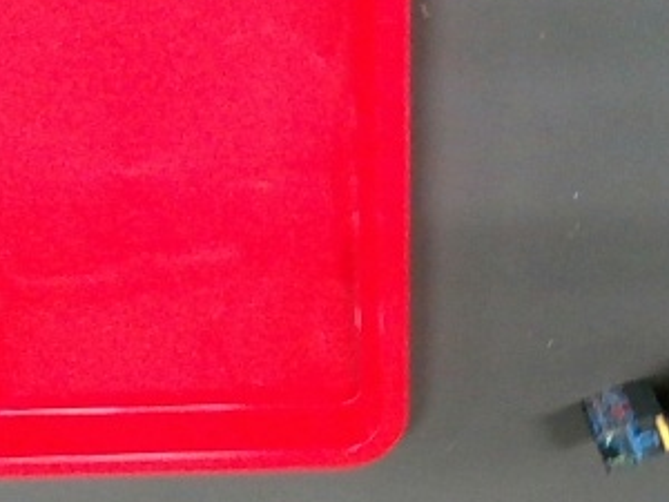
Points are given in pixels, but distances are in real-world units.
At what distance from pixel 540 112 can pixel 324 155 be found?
0.335 ft

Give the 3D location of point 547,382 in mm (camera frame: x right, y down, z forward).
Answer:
(119, 73, 472)

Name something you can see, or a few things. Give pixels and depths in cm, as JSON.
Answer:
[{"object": "red tray", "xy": [110, 159], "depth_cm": 42.1}]

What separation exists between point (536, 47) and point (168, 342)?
0.236m

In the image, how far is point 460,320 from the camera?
1.495 feet

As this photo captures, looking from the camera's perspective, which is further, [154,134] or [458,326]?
[458,326]

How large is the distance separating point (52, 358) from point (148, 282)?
74 millimetres

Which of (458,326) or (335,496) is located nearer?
(458,326)

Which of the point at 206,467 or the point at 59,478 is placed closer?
the point at 206,467

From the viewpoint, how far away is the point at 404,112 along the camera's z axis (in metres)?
0.385

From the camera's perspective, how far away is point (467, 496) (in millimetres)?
510

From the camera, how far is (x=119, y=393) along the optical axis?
480 millimetres

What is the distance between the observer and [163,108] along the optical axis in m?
0.410

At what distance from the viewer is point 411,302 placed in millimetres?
451

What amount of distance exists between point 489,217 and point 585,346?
0.314 ft

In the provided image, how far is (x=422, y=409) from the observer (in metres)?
0.481

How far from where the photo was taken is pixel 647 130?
40.8 cm

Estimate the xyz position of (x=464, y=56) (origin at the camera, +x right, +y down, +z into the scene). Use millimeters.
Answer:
(58, -85, 396)
